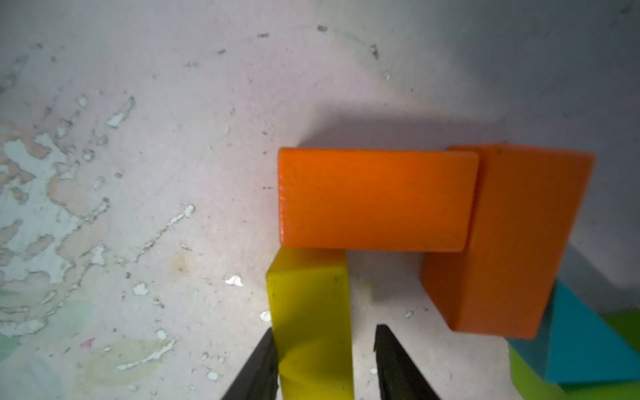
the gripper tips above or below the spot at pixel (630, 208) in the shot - Below
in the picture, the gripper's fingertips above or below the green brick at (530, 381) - Above
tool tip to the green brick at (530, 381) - 3.8 inches
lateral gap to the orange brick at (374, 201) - Right: 0.6 inches
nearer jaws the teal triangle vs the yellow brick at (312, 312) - The yellow brick
